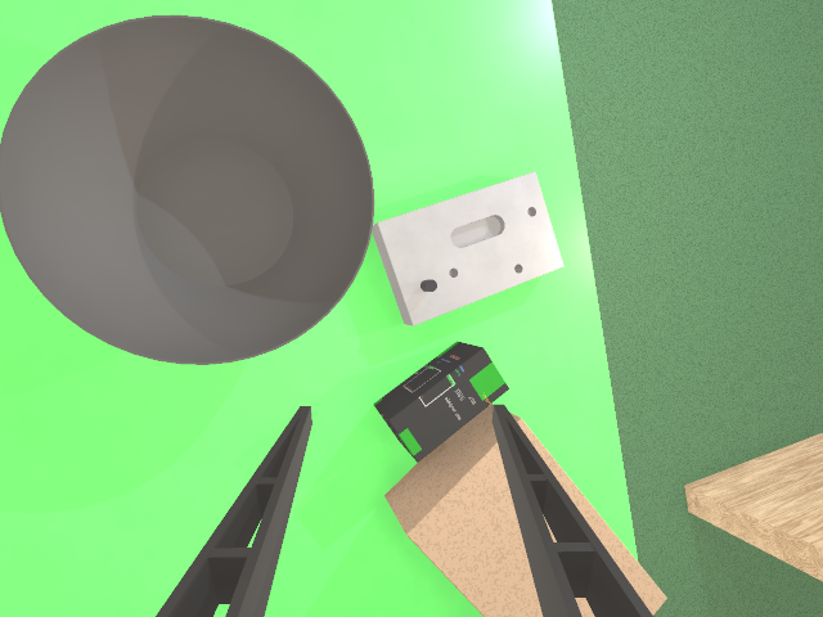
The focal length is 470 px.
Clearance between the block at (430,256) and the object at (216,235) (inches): 1.3 inches
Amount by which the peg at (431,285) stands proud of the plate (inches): 0.6 inches
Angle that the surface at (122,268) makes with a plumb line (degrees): 41°
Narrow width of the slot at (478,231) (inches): 0.7 inches
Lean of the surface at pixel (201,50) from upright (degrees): 28°
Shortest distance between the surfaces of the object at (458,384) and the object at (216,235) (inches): 4.0 inches
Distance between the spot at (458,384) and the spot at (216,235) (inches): 9.3 inches
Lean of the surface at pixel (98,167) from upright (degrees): 40°
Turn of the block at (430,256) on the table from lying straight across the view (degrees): 20°
